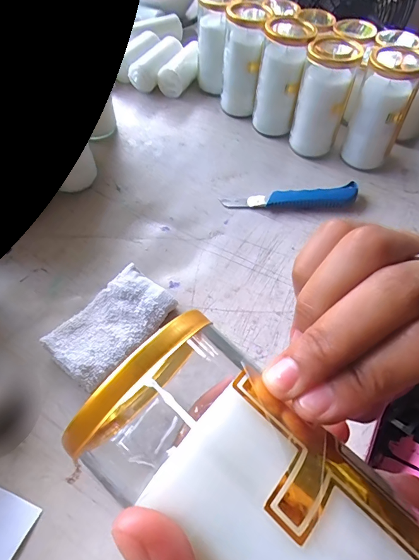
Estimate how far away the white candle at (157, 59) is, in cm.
62.7
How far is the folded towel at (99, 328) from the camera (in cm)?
36.8
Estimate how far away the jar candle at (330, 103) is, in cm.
49.1
